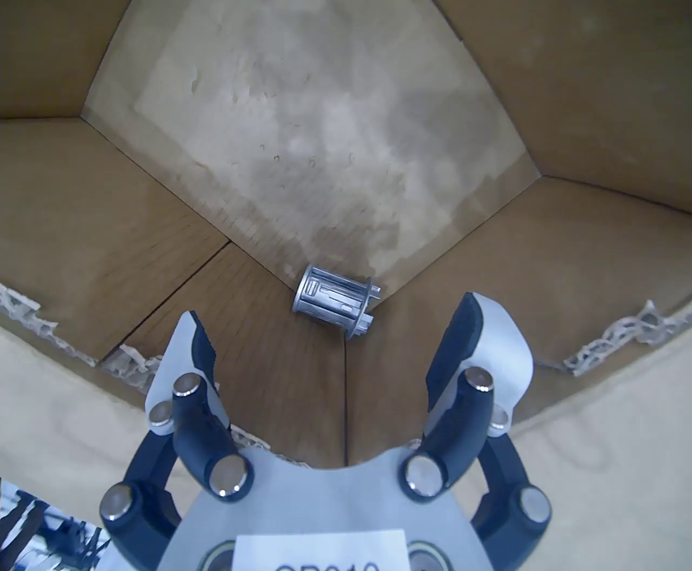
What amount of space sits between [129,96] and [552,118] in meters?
0.301

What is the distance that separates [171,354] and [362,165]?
0.186m

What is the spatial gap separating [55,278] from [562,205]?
11.95 inches

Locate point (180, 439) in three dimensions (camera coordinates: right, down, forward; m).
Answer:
(-0.043, 0.044, 0.071)

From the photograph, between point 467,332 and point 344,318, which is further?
point 344,318

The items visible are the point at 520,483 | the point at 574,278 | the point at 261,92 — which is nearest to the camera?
the point at 520,483

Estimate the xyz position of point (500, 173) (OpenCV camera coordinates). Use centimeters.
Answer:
(13.8, -9.1, 21.3)

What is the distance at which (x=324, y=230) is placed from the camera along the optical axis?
236mm

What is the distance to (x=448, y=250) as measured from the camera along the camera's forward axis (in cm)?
24.6

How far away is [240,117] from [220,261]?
0.113 m

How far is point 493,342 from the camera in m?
0.080

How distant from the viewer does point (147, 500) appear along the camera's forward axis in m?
0.070

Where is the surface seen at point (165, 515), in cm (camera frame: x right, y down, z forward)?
(-5.0, 6.8, 7.2)

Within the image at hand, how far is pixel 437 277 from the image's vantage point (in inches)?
9.15

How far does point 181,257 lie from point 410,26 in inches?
8.90

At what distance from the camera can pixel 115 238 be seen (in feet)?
0.511

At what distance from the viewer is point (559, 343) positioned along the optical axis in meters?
0.123

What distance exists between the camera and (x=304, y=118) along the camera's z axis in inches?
7.63

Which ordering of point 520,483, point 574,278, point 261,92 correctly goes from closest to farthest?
point 520,483 → point 574,278 → point 261,92

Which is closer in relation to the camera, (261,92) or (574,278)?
(574,278)

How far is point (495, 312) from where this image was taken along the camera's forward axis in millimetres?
88

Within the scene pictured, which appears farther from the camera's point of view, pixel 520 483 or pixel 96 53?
pixel 96 53

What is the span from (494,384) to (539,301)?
3.81 inches
